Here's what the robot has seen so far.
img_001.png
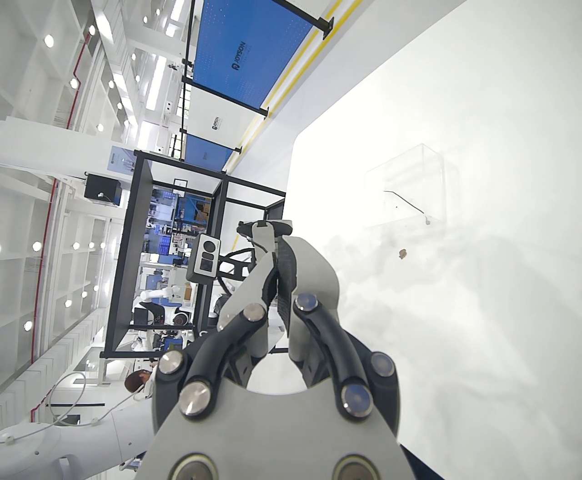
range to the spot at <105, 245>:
4.32 m
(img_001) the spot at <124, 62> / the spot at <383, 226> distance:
5.27 m
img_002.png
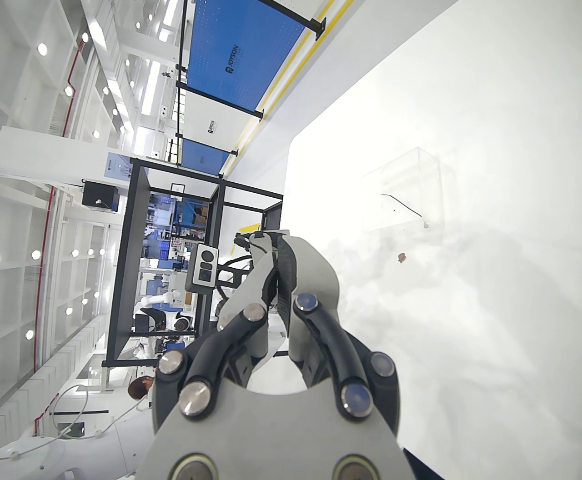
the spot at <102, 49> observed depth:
3.05 m
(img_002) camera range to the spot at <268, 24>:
1.71 m
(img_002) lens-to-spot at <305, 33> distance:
1.81 m
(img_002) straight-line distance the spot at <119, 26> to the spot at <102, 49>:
0.62 m
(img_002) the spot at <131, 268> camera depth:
0.87 m
